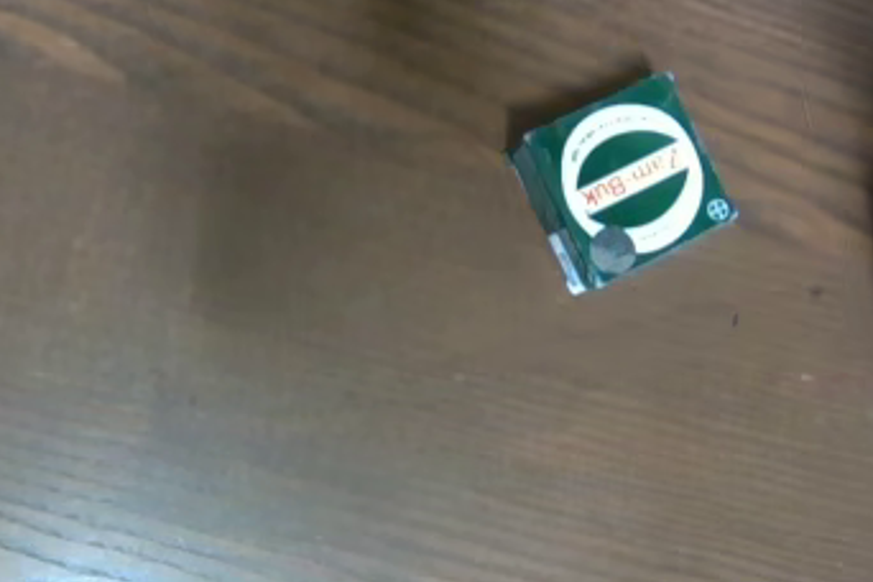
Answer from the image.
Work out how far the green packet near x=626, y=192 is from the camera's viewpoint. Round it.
31 cm
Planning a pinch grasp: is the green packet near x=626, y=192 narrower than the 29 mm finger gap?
No
